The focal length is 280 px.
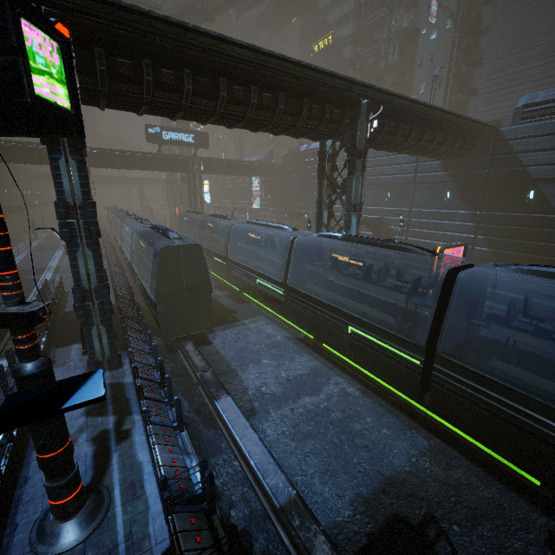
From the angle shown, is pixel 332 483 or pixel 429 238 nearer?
pixel 332 483

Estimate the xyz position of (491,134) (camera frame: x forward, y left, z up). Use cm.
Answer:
(2094, -1613, 1076)

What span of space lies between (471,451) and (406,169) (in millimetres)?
24778

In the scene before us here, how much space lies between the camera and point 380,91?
14039 mm

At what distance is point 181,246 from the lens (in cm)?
1305

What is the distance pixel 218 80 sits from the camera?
34.9 ft

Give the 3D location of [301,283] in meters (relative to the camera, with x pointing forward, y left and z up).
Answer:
(16.08, -1.38, -0.33)

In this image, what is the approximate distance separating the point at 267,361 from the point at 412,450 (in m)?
7.13

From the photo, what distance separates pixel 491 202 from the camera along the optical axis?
21.7 metres

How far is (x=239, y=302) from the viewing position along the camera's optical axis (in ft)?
71.7

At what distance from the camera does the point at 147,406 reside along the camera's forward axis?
334 inches

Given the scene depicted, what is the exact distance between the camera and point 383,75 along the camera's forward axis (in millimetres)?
39438

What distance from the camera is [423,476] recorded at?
8328 millimetres

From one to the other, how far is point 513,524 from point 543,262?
19128 millimetres

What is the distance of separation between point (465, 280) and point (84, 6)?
13.8 meters

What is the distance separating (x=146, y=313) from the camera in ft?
61.4

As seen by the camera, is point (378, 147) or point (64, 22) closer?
point (64, 22)

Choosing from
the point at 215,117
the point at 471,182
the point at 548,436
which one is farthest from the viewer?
the point at 471,182

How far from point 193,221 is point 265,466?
90.2ft

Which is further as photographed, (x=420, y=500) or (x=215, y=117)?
(x=215, y=117)

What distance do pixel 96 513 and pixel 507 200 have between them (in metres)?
28.1

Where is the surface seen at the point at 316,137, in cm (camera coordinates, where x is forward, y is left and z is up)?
(1580, -225, 798)

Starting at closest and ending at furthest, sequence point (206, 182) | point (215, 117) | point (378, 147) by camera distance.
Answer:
point (215, 117) → point (378, 147) → point (206, 182)
